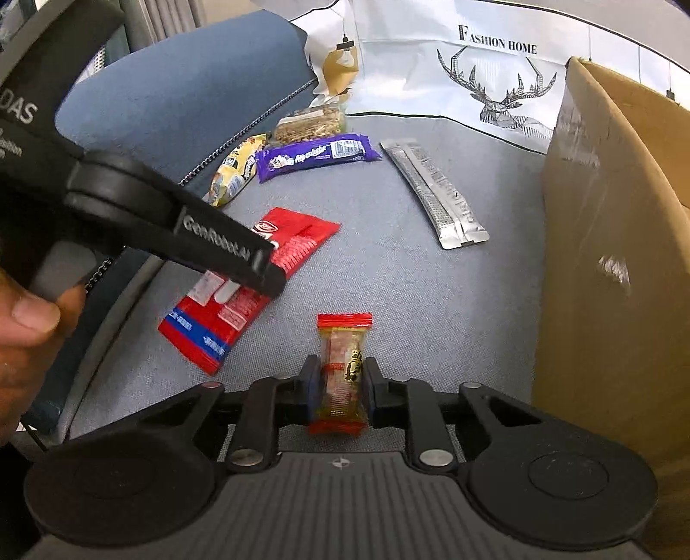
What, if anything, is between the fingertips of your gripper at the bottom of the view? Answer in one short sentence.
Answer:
A small, shiny packet with red ends is between the fingertips.
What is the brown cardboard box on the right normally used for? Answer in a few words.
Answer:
Storing or carrying things
What is the depth value of the spot at (241, 409) (mm)? Leave out the unit.
Answer:
84
What depth would a depth sensor at the camera report for the spot at (337, 299) (mm)? Leave out the unit.
Answer:
210
Compute the depth of the spot at (214, 187) in camera coordinates. Answer in mm. Leave out the unit.
Answer:
277
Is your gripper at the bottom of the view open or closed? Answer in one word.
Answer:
Closed
More than 90 millimeters between the camera and the small red-ended candy @ (343, 345)? (Y/N)
Answer:
Y
